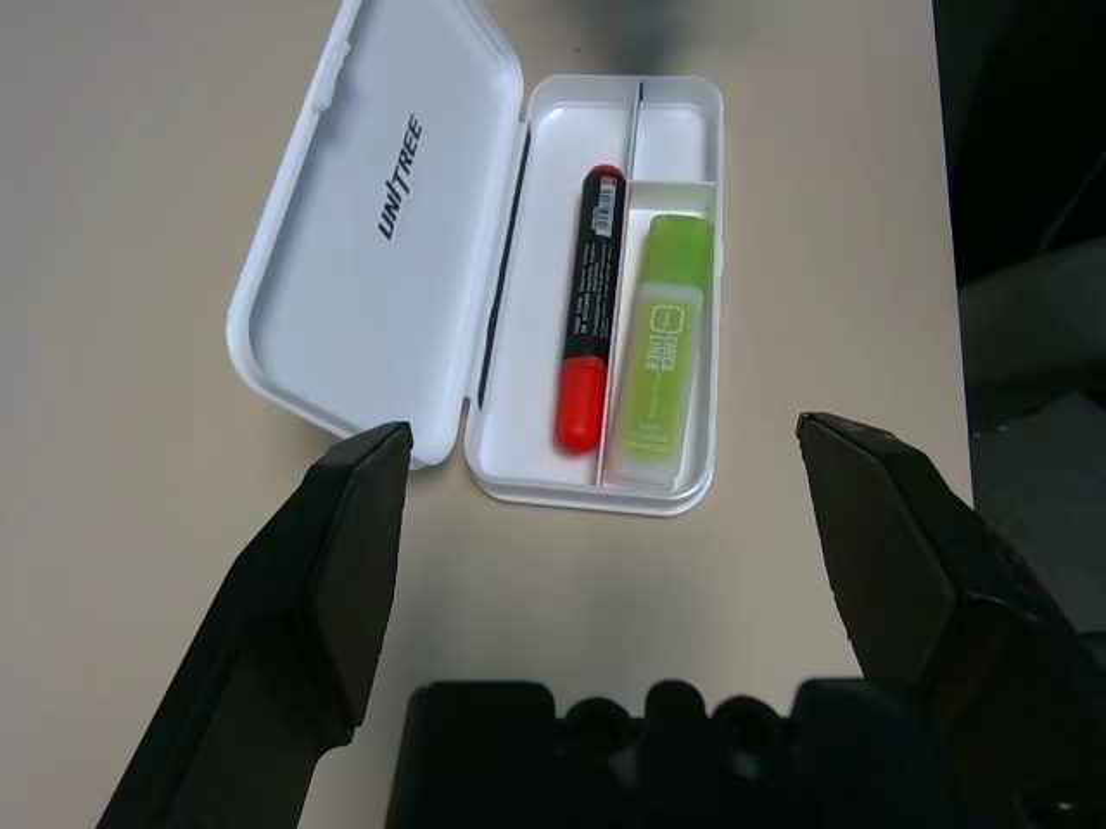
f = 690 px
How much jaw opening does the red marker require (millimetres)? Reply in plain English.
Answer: I'd say 16 mm.
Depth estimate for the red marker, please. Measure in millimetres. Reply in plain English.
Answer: 243 mm or so.
